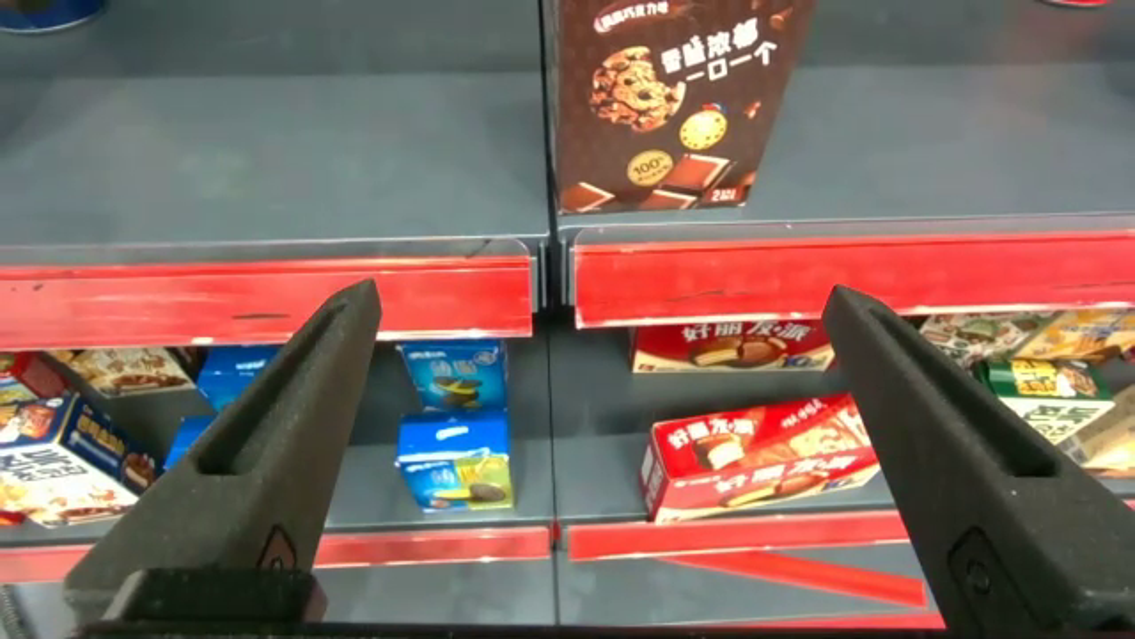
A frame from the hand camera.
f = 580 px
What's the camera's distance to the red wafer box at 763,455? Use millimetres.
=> The depth is 503 millimetres.
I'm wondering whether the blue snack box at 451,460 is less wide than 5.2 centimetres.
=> nope
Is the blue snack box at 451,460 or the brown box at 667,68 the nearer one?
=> The brown box, by the look of it.
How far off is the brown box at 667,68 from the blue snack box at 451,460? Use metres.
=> My estimate is 0.379 metres.
